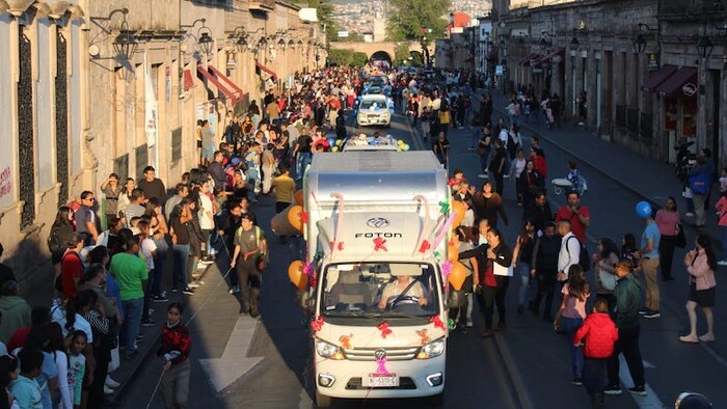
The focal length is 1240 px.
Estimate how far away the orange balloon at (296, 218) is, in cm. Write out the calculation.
Endpoints: (298, 205), (299, 232)
Real size ≈ 36.5 cm
Apparent size = √((299 - 298)² + (232 - 205)²) = 27 px
Distance = focal length · real size / apparent size = 1240 · 36.5 / 27 = 1676.3 cm
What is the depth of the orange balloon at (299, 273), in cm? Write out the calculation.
Endpoints: (295, 260), (302, 291)
Real size ≈ 37.7 cm
Apparent size = √((302 - 295)² + (291 - 260)²) = 32 px
Distance = focal length · real size / apparent size = 1240 · 37.7 / 32 = 1460.9 cm
